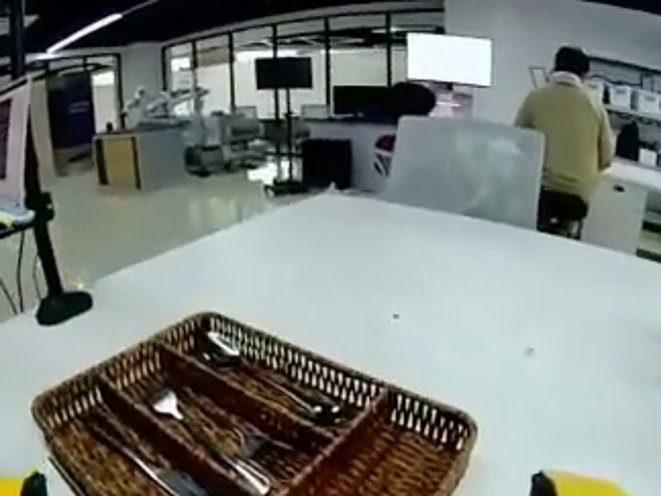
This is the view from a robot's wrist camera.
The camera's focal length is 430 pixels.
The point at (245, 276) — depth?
74.8 centimeters
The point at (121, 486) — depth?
29.8 centimeters
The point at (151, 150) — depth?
469.4 centimeters
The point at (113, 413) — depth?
38.1 centimeters
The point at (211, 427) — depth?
37.9 centimeters
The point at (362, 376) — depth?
39.8 centimeters
